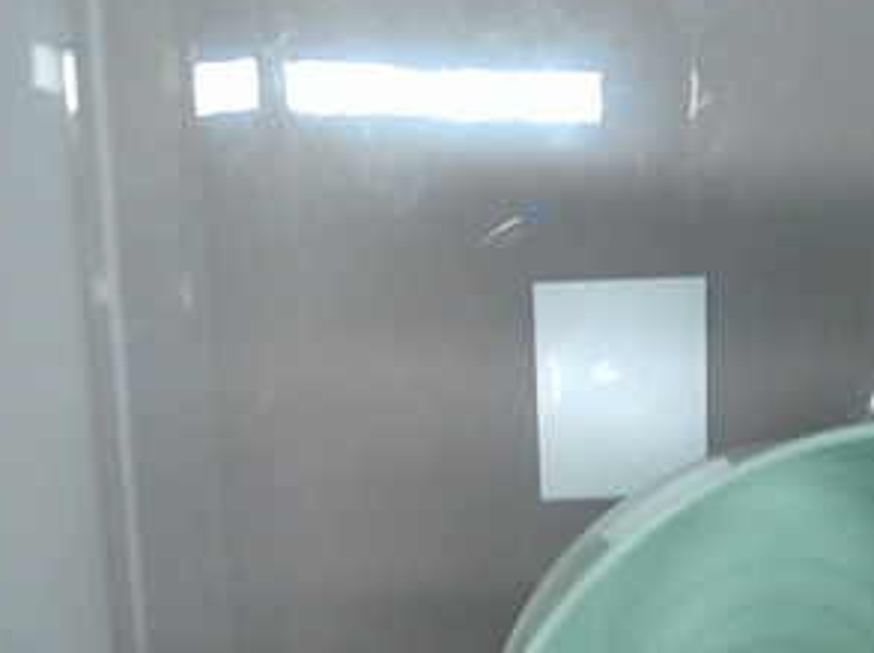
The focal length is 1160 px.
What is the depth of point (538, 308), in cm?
23.7
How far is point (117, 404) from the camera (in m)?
0.240
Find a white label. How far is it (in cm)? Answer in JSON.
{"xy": [615, 386], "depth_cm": 24.1}
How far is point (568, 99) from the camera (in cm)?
22.8
